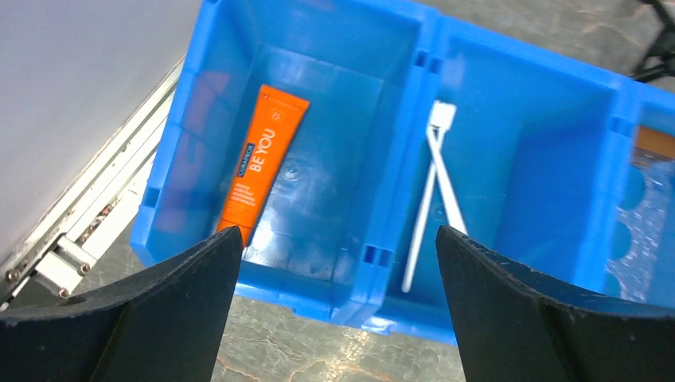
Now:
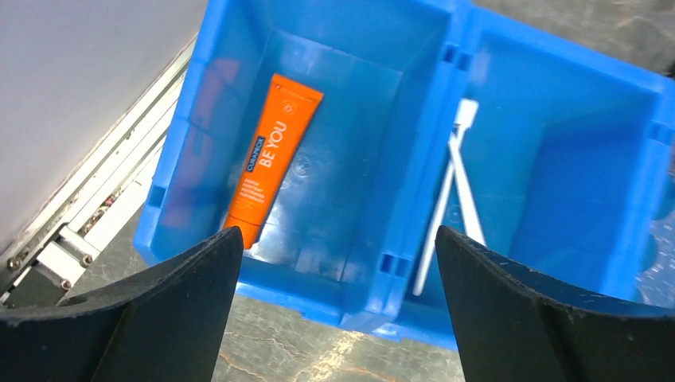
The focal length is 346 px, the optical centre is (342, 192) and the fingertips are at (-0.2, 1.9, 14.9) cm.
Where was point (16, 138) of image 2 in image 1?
[17, 152]
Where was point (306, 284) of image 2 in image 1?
[297, 283]
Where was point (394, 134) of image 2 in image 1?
[376, 137]
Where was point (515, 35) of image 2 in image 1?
[482, 41]
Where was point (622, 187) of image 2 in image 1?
[589, 178]
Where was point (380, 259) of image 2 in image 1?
[363, 250]
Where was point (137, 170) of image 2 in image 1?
[132, 181]
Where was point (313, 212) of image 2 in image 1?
[303, 215]
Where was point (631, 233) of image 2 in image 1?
[600, 221]
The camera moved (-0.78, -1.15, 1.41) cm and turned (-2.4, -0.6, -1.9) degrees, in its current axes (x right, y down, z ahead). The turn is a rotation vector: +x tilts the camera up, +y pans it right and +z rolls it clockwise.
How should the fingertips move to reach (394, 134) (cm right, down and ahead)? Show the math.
Match in image 1: (376, 137)
Lens distortion: small
Without the rotation = (376, 137) rotated by (2.4, 0.6, 1.9) degrees = (382, 123)
Parallax in x = 382 − 394 = -12 px
Pixels from centre = 382 − 342 = 40 px
Depth = (focal length × move right − pixels from centre × move ahead) / parallax = (346 × (-0.78) − 40 × 1.41) / (-12) = (-269.88 − 56.4) / (-12) = -326.28 / (-12) = 27.2 cm
Right of the camera = (x − centre x) × depth / focal length = (394 − 342) × 27.2 / 346 = 4.1 cm
Down from the camera = (y − centre y) × depth / focal length = (134 − 192) × 27.2 / 346 = -4.6 cm
Offset = (right, down, depth) − fingertips = (4.1, -4.6, 27.2) − (-0.2, 1.9, 14.9) = (4.3, -6.5, 12.3) cm
Would closing now pinch that exact spot? no
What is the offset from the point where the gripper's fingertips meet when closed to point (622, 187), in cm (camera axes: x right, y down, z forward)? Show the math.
Match in image 1: (589, 178)
Lens distortion: small
Without the rotation = (589, 178) rotated by (2.4, 0.6, 1.9) degrees = (596, 172)
Parallax in x = 596 − 622 = -26 px
Pixels from centre = 596 − 342 = 254 px
Depth = (focal length × move right − pixels from centre × move ahead) / parallax = (346 × (-0.78) − 254 × 1.41) / (-26) = (-269.88 − 358.14) / (-26) = -628.02 / (-26) = 24.2 cm
Right of the camera ≈ 19.8 cm
Down from the camera ≈ -0.4 cm
Offset = (right, down, depth) − fingertips = (19.8, -0.4, 24.2) − (-0.2, 1.9, 14.9) = (20.0, -2.3, 9.3) cm
Would closing now pinch that exact spot? no
